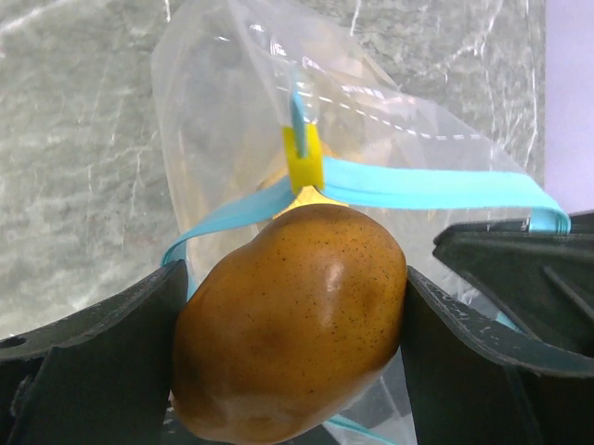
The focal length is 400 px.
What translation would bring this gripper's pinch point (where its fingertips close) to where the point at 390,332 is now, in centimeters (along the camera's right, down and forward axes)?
(2.8, 1.4, -3.3)

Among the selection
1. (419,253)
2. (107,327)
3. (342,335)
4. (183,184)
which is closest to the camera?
(107,327)

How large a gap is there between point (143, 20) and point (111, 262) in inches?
7.01

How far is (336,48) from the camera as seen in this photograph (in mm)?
390

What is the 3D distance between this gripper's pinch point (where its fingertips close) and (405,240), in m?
0.34

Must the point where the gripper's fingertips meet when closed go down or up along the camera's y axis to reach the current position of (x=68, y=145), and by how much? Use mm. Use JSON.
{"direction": "up", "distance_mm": 71}

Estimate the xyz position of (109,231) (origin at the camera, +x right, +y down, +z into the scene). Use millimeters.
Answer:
(-135, 6, 292)

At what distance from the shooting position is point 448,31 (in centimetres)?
48.6

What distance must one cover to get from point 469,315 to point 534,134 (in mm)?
645

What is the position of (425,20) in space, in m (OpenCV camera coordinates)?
(0.151, -0.236, 0.462)

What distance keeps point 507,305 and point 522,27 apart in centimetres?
59.4

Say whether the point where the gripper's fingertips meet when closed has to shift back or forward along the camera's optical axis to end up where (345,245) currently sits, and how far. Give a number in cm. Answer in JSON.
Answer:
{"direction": "back", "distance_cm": 3.5}

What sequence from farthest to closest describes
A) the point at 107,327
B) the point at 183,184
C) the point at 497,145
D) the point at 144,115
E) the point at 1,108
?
the point at 497,145, the point at 183,184, the point at 144,115, the point at 1,108, the point at 107,327

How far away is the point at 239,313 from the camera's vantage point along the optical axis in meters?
0.11

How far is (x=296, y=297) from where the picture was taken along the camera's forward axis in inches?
4.26

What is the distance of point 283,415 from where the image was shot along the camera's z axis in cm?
11.0

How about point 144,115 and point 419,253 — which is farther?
point 419,253

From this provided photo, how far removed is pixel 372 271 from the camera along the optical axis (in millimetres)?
114

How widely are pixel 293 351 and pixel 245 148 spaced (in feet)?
0.86

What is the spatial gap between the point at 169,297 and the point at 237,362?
0.097 feet

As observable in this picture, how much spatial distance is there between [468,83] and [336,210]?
0.48 m

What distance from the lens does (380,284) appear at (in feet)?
0.38

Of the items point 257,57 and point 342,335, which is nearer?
point 342,335

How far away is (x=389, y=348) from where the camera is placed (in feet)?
0.39

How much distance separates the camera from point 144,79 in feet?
0.98

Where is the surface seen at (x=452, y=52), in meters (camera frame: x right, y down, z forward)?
(0.195, -0.213, 0.493)

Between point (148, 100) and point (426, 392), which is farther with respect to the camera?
point (148, 100)
